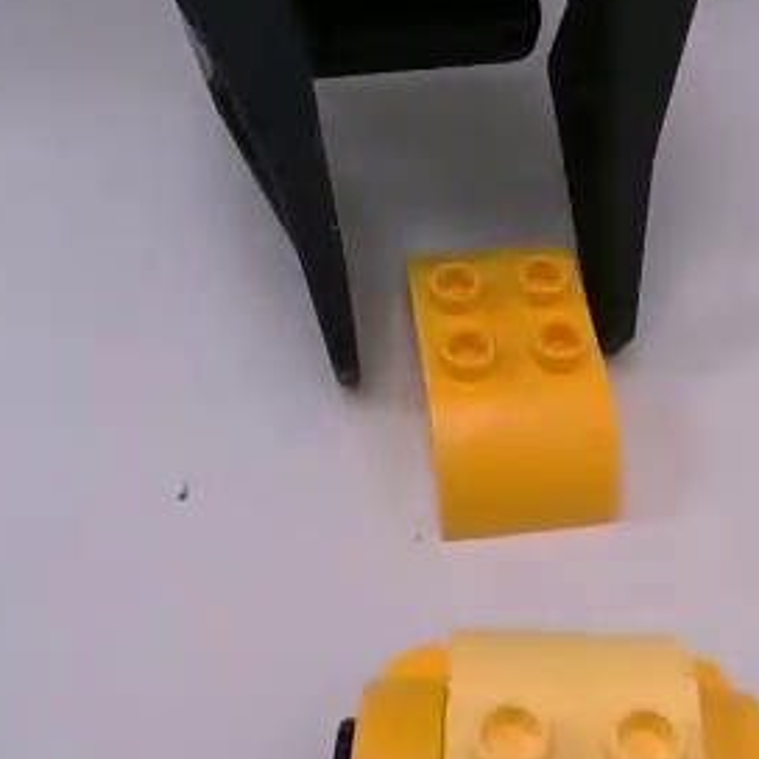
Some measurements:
<question>Tell me how long the yellow block located at 525,433 is, end to end.
1. 488 millimetres 2. 54 millimetres 3. 112 millimetres 4. 234 millimetres</question>
<answer>2</answer>
<question>To grasp the yellow block located at 525,433, what opening width is needed?
1. 32 millimetres 2. 53 millimetres</question>
<answer>1</answer>
<question>What's the z-distance of the yellow block located at 525,433 from the camera?
1. 100 millimetres 2. 186 millimetres</question>
<answer>2</answer>
